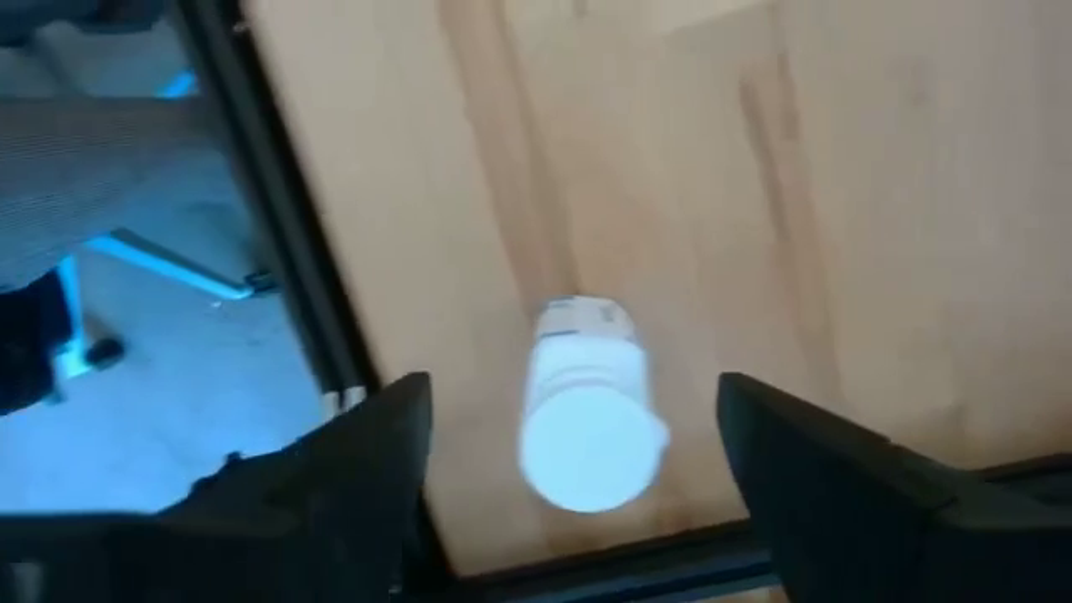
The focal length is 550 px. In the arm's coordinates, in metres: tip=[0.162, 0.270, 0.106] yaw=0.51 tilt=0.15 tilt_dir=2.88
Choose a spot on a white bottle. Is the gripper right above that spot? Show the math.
White bottle: at (593, 429)
Spot straight below the gripper: (592, 270)
Offset right in the picture ≈ 0.001 m
Offset up in the picture ≈ -0.025 m
Picture right, in the arm's axes = (cos(yaw), sin(yaw)) = (cos(0.51), sin(0.51)) = (0.873, 0.488)
Picture up, in the arm's axes = (-sin(yaw), cos(yaw)) = (-0.488, 0.873)
Move = offset right · picture right + offset up · picture up = 0.001 · (0.873, 0.488) + (-0.025) · (-0.488, 0.873) = (0.013, -0.021) m
New position = tip + move = (0.162, 0.270) + (0.013, -0.021) = (0.175, 0.249) m
Distance to move = √(0.013² + (-0.021)²) = 0.025 m
Lined up (within 0.02 m)? 0.025 ≥ 0.02, so no
